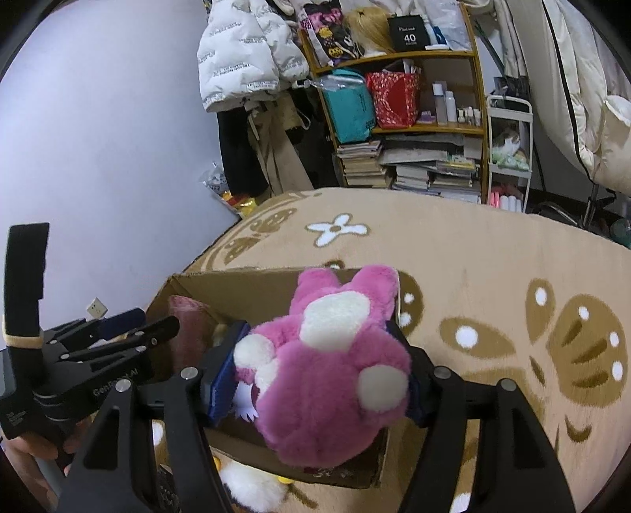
Where along the depth axis is the point at x=153, y=154, counting from the camera, in metres? Digits only.
0.883

Where along the depth axis is the point at x=310, y=177, counting from the camera, in metres? Digits only.
1.144

Where along the depth axis is the point at x=166, y=232, counting from the camera, in metres? Digits only.
1.047

Where along the depth axis is the point at x=364, y=173, counting from the camera, in metres? Digits only.
1.052

Where along the depth axis is the point at x=372, y=323, counting from the camera, in metres? Digits only.
0.089

Where along the depth axis is the point at x=180, y=200, counting from the camera, in metres? Digits only.
1.065

Please tell me the depth of the point at x=124, y=132 as seen from the camera. Measure in metres. Digits only.
0.731

How far would I have to move to get from the point at x=166, y=232 to the point at x=153, y=154 in a straight line, in metres? Digits only.
0.398

